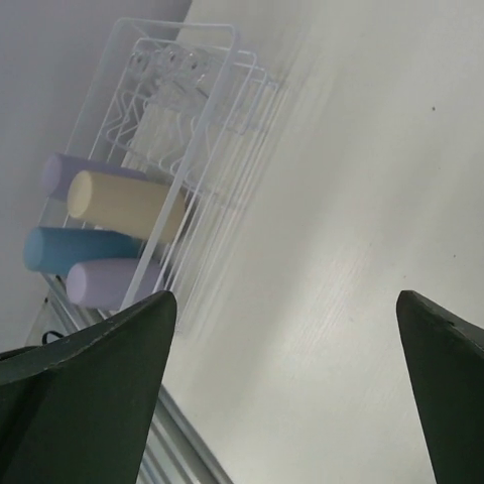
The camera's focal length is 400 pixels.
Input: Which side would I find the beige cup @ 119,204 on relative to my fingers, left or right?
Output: Left
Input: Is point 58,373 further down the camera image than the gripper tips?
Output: Yes
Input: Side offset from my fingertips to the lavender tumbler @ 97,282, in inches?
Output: Left 9.7 in
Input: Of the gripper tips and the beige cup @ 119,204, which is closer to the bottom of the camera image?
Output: The gripper tips
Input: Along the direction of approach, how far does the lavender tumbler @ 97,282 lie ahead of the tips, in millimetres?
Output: 205 mm
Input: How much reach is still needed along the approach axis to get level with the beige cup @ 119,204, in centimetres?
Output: 28.7 cm
